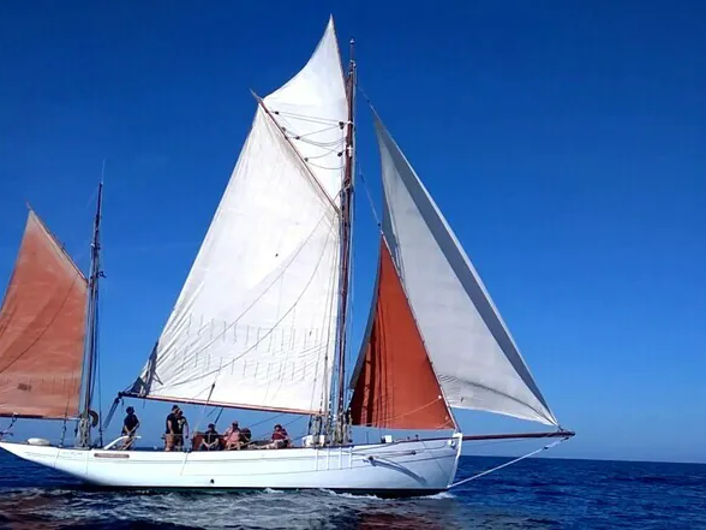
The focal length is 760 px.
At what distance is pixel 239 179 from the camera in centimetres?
3282

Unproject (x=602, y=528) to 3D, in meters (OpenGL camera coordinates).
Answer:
(9.32, -9.85, -28.84)

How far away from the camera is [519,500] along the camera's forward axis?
37.9 meters

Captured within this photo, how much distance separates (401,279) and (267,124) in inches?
365

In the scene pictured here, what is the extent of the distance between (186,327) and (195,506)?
26.2 feet

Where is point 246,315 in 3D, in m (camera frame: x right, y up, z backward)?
(-4.50, -2.13, -32.08)

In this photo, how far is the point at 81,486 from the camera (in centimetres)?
3171

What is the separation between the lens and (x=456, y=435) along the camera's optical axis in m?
28.9

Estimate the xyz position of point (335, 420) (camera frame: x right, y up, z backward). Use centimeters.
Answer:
(-70, -619, -3040)

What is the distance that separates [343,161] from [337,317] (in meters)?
6.76

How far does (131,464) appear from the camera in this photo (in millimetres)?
30071

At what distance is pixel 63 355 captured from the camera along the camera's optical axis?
32.0m

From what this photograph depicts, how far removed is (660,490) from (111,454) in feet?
132

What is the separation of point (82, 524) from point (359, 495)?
10730 millimetres

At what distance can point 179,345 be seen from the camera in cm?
3186

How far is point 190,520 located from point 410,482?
911 centimetres

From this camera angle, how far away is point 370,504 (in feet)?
91.6

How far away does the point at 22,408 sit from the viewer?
103ft
